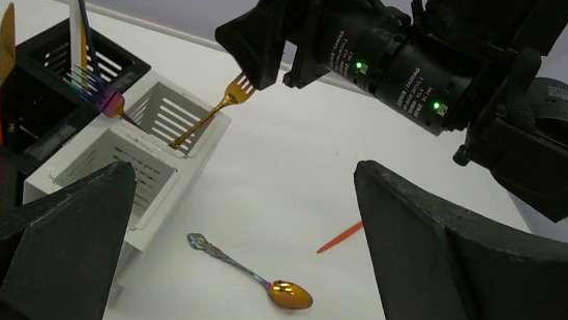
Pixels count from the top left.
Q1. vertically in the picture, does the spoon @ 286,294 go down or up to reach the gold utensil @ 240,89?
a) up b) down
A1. a

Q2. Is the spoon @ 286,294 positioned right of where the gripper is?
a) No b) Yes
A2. b

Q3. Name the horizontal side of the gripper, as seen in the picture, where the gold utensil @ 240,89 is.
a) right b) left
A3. b

